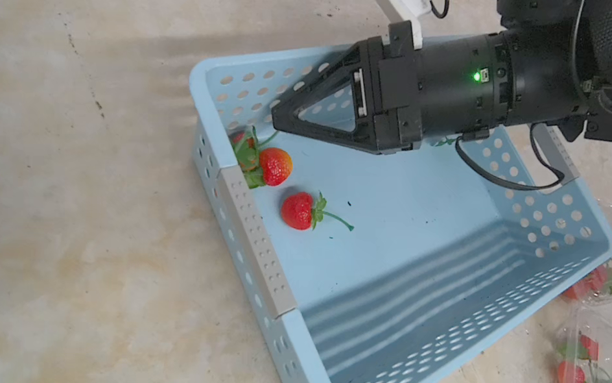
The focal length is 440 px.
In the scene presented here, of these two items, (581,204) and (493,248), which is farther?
(493,248)

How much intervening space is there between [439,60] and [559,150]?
178 mm

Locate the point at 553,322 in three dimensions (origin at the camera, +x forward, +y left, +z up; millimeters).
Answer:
(395, -232, -115)

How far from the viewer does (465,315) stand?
341mm

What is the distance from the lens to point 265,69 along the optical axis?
0.268 metres

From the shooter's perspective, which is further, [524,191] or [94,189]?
[524,191]

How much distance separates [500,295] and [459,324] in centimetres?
5.9

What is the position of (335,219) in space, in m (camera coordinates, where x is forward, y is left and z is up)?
(0.338, -0.024, -0.022)

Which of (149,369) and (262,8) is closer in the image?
(149,369)

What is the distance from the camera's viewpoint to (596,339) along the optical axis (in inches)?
14.66

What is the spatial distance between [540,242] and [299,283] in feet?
0.748

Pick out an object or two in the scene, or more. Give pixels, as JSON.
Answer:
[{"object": "light blue perforated plastic basket", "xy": [421, 359]}]

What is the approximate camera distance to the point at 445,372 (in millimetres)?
231

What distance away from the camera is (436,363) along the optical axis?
0.242 metres

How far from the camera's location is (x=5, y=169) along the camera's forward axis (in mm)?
263

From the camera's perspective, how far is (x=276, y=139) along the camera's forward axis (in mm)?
345

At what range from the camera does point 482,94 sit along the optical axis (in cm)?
24.5

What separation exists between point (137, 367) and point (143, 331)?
0.019 metres
